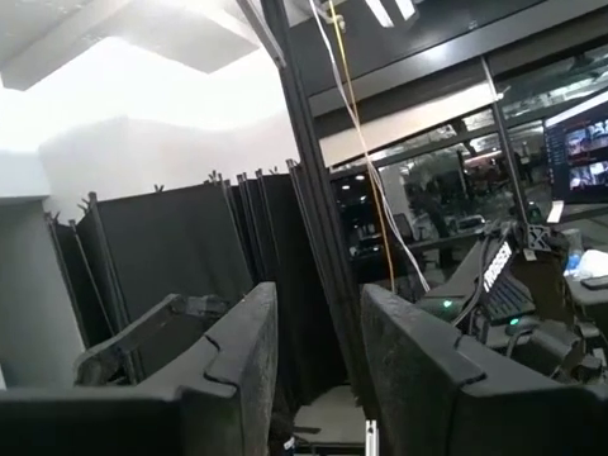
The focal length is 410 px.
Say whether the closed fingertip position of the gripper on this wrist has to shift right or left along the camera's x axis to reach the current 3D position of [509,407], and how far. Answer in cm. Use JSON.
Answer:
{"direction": "right", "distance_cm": 1.8}

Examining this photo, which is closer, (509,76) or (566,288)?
(566,288)

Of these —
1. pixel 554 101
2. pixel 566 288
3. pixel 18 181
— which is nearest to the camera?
pixel 566 288

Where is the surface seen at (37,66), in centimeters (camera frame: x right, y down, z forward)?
(-200.8, -121.6, 297.9)

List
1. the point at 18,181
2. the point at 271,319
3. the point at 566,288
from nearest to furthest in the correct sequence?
1. the point at 271,319
2. the point at 566,288
3. the point at 18,181

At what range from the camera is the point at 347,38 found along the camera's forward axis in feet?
11.696

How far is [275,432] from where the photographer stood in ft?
2.962

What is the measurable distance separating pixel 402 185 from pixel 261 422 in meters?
3.828

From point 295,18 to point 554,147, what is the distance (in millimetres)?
2862

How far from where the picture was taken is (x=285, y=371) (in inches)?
115.47

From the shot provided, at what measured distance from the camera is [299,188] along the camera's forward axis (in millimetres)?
3083

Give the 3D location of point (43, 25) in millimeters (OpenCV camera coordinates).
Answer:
(-1834, -1423, 2786)

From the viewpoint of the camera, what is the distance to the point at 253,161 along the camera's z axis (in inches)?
132.97

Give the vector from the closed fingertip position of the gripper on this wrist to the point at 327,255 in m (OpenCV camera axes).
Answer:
(0.039, 0.035, 0.701)

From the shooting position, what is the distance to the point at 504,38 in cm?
327.9

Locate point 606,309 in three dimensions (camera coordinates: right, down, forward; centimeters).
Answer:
(74.9, 20.3, 104.3)

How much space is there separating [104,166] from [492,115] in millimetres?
3181

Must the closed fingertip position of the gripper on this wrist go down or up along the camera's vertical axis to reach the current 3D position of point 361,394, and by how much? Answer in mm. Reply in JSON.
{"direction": "down", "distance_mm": 309}

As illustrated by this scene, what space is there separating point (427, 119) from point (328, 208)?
10.224ft

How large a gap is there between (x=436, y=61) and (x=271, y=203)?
181.5cm

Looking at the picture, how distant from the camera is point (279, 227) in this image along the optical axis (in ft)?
10.199

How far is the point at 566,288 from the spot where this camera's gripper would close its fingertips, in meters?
0.648

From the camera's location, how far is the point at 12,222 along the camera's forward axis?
304.9 cm

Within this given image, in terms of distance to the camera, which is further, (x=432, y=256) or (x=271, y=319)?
(x=432, y=256)

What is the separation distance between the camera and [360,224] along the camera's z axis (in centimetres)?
378.8

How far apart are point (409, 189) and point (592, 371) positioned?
3.433 m
